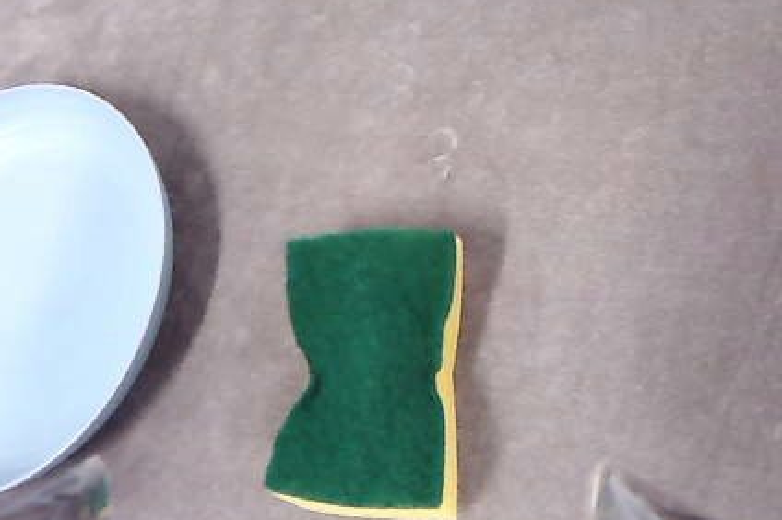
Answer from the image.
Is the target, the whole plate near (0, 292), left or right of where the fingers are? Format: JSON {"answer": "left"}
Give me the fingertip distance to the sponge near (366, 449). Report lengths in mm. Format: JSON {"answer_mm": 153}
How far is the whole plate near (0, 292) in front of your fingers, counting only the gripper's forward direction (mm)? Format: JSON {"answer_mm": 268}
